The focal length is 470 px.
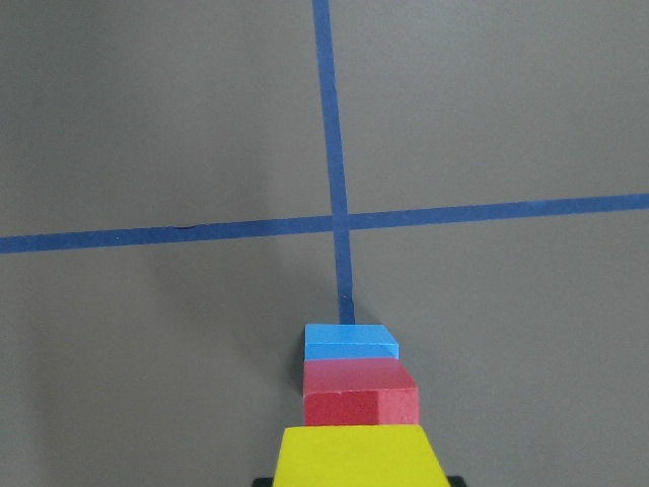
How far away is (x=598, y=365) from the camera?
30.9 centimetres

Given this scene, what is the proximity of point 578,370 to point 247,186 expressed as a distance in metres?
0.25

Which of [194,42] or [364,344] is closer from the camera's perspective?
[364,344]

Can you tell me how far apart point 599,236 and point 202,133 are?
26.2 cm

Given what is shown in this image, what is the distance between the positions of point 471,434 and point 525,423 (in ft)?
0.12

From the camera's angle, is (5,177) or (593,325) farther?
(593,325)

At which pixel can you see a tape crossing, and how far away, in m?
[339,218], 0.297 m

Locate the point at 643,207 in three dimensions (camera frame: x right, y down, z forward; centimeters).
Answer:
(20.8, -2.5, 30.6)

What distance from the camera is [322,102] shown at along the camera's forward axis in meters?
0.29

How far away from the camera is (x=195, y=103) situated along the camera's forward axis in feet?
0.95

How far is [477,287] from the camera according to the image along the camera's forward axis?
0.30m

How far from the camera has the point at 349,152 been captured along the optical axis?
0.29 metres

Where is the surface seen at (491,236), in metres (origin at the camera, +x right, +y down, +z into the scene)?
(0.107, -0.006, 0.302)

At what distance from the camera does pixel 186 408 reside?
298 millimetres

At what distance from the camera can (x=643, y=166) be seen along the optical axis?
12.00 inches

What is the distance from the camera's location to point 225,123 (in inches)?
11.46

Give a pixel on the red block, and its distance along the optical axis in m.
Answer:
(361, 390), 0.204 m

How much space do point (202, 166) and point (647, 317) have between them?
30.5 cm

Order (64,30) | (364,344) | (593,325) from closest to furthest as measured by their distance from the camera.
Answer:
1. (364,344)
2. (64,30)
3. (593,325)
